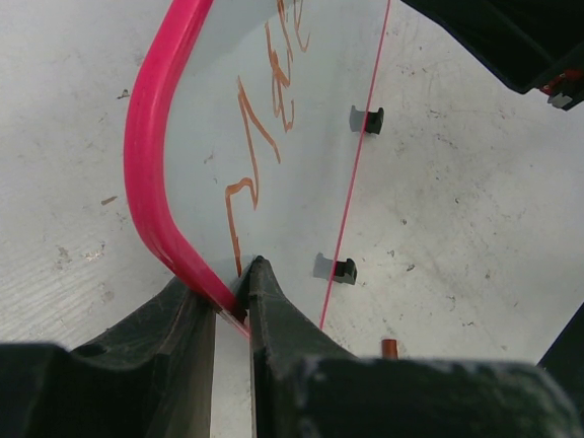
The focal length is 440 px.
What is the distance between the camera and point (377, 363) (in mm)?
34

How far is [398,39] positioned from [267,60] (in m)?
0.429

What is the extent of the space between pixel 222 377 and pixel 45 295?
13.9cm

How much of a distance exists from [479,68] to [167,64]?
0.568 metres

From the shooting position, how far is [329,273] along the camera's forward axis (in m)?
0.386

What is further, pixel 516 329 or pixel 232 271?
pixel 516 329

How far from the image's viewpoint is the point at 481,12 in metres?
0.214

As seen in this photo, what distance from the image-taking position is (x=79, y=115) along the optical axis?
0.326 meters

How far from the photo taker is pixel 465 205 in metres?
0.483

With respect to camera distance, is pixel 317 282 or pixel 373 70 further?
pixel 373 70

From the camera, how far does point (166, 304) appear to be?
9.7cm

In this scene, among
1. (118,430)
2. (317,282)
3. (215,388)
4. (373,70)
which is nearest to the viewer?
(118,430)

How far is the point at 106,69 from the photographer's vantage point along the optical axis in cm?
34.6

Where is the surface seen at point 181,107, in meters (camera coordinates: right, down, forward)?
(-0.022, -0.022, 0.087)

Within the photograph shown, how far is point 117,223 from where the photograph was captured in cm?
31.6

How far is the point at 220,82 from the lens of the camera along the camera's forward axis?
0.333ft

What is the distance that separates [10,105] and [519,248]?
50.7 cm

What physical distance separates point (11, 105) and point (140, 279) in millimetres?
162

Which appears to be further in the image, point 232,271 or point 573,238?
point 573,238

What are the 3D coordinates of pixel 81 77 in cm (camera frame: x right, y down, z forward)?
(-16.9, -11.4, 33.5)

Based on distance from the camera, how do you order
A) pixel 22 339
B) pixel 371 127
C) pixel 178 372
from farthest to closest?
pixel 371 127, pixel 22 339, pixel 178 372

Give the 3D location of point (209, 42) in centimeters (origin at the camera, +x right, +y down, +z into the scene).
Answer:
(-1.8, -3.8, 9.3)

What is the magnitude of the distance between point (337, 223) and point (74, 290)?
0.743ft
